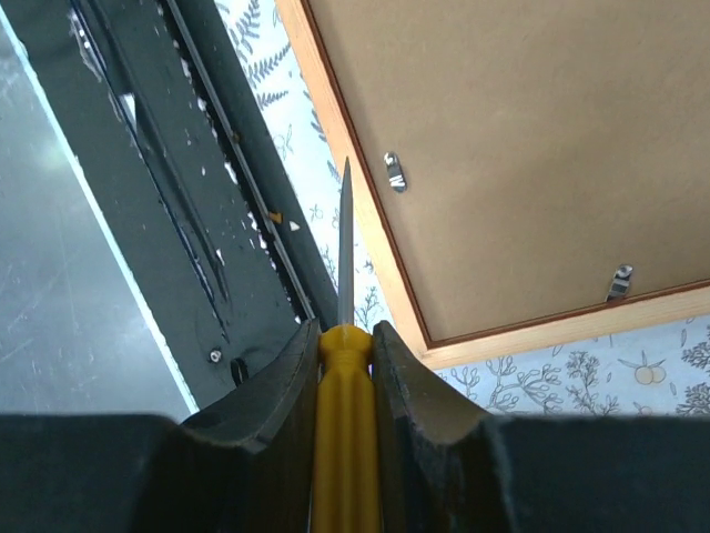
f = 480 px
What is the depth value of pixel (x=195, y=401)? In m, please.
Depth: 0.377 m.
is pixel (x=373, y=223) behind pixel (x=63, y=378) depth-wise
Return a boolean.
False
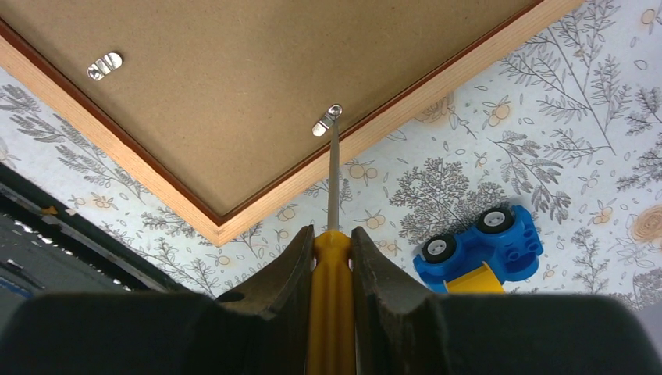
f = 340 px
What is the depth value of pixel (x=267, y=119)? In m, please.
Depth: 0.209 m.
is pixel (x=405, y=283) behind pixel (x=254, y=25) depth-wise
Return a boolean.
False
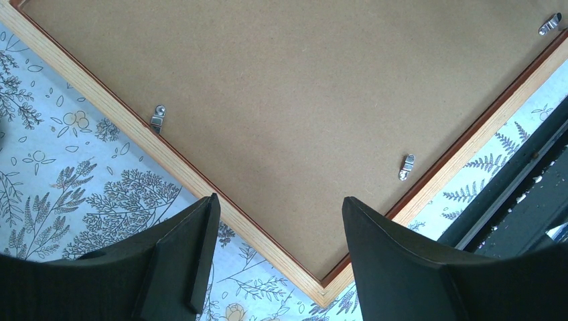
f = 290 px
What is the depth value of pixel (x=361, y=302)? In m, please.
Depth: 0.116 m.
is pixel (x=522, y=132) behind pixel (x=393, y=269) depth-wise
Return a boolean.
True
